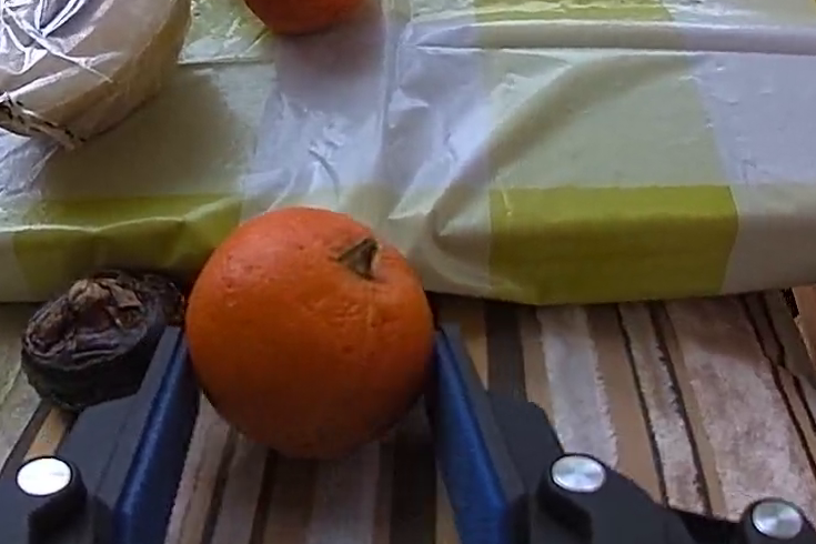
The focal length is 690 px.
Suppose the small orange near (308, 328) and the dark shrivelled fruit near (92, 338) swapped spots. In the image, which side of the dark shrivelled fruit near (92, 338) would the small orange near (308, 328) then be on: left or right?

left

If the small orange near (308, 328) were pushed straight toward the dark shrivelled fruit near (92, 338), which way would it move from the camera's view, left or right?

left

